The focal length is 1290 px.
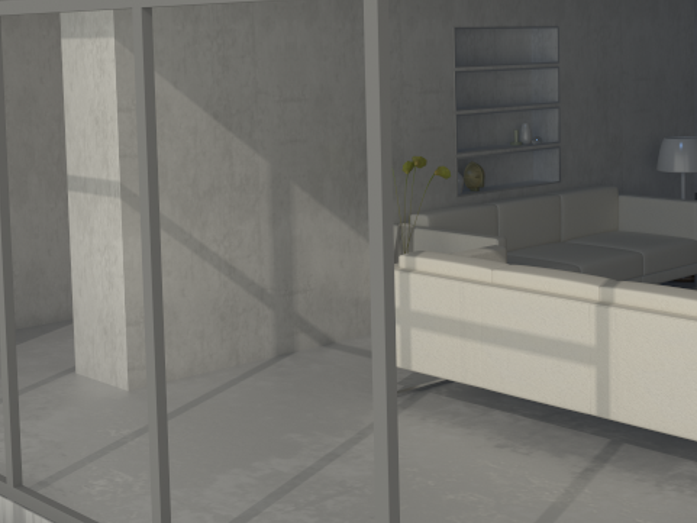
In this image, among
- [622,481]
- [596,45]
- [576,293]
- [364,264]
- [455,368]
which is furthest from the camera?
[596,45]

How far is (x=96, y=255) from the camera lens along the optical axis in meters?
6.24

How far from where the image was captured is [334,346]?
6.87m

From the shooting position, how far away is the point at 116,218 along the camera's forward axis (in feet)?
19.9

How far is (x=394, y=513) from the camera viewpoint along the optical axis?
3202 millimetres

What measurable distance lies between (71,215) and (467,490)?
2.67 metres

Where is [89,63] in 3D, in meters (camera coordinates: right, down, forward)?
(-1.22, -0.93, 6.08)

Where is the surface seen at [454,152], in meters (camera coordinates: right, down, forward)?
(0.61, -0.63, 7.41)

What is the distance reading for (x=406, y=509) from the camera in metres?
4.51

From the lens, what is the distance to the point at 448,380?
6.09m

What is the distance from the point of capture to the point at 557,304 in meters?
5.02

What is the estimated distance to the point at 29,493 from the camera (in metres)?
4.68

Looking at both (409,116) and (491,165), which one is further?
(491,165)

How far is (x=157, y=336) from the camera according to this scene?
154 inches

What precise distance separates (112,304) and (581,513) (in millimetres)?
2682

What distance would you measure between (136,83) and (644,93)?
5.44 m

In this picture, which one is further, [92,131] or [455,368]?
[92,131]

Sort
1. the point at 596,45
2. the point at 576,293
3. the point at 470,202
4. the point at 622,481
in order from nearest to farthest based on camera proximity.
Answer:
the point at 622,481
the point at 576,293
the point at 470,202
the point at 596,45

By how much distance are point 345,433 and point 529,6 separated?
11.2 feet

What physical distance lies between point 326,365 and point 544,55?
271 cm

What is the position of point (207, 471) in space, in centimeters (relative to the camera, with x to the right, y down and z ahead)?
(-52, 79, 499)

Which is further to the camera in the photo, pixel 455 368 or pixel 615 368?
pixel 455 368

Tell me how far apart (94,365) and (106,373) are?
108 millimetres
